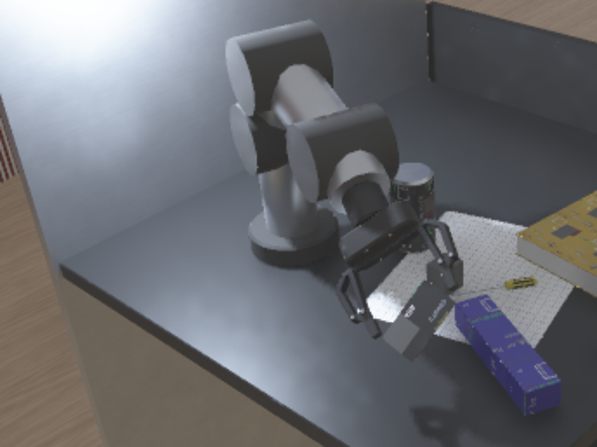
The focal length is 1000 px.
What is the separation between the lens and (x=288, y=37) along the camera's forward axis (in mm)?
1326

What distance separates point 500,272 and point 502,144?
401 mm

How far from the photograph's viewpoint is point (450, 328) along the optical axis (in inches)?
51.67

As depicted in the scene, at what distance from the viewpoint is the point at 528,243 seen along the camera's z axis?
1.416 metres

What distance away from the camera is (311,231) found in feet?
4.903

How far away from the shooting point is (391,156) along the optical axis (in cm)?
126.5

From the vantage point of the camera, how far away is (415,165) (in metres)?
1.453

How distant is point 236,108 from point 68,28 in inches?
10.37

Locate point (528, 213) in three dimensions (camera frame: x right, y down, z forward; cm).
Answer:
(35.8, -1.6, 153.9)

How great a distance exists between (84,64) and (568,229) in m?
0.735

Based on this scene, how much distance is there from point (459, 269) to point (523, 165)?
1.238 ft

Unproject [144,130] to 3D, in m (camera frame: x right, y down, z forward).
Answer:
(-0.236, -0.142, 1.594)

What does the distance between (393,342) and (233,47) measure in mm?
450

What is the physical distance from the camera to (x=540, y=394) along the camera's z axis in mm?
1140

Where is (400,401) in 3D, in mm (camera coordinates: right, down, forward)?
(123, 216, 1201)

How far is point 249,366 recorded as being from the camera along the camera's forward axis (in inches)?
50.91

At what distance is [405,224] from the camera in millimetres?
1182
